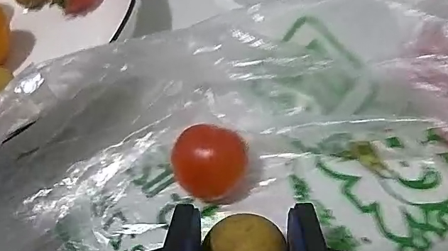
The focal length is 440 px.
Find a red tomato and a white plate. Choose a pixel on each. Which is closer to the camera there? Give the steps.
Red tomato: at (206, 157), depth ≈ 14.9 cm
White plate: at (45, 32), depth ≈ 23.5 cm
Comparison: 14.9 < 23.5
Answer: red tomato
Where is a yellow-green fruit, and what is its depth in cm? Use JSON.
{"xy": [246, 247], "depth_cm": 10.8}
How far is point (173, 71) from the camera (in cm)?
16.6
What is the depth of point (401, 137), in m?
0.164
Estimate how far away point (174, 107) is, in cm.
17.0
